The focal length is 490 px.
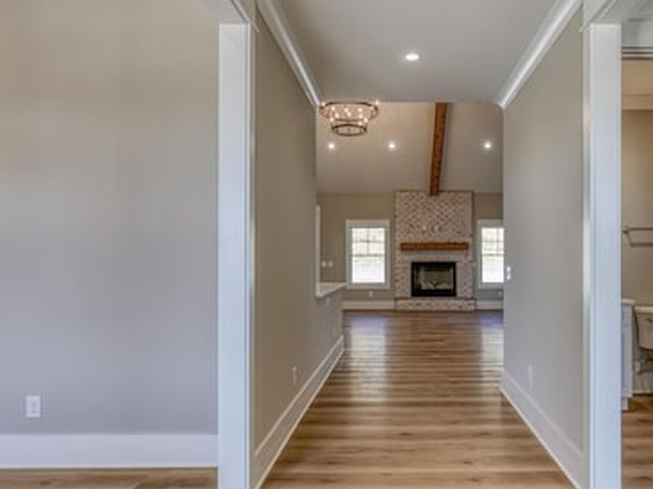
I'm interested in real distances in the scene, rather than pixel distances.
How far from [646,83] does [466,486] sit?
3331mm

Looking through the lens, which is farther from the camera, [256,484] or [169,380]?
[169,380]

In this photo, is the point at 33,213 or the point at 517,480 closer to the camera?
the point at 517,480

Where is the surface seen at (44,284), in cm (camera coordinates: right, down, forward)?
(-151, 24, 295)

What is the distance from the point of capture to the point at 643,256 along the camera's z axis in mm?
3788

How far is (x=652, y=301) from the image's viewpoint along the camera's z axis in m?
3.73

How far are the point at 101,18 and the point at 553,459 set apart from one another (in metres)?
3.49

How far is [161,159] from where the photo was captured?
9.53 ft

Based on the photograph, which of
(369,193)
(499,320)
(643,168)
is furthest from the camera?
(369,193)

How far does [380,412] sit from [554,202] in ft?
6.56

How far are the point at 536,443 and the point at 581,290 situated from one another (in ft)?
3.84

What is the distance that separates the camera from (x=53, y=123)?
2.98 m

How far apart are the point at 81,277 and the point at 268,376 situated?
1162mm

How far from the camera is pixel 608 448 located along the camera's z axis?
2002mm

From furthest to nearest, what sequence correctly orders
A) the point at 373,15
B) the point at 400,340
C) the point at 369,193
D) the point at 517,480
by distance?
the point at 369,193 → the point at 400,340 → the point at 373,15 → the point at 517,480

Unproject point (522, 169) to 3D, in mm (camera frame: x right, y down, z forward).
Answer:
(1431, -540, 3378)

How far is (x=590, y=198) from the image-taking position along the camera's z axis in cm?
207

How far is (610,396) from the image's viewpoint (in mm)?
2012

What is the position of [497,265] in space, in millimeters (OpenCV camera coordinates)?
(4008, 490, 10820)

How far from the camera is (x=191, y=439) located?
2.79 metres

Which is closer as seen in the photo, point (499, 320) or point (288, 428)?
point (288, 428)

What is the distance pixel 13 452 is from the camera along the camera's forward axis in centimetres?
291

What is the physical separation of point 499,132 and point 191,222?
7517mm
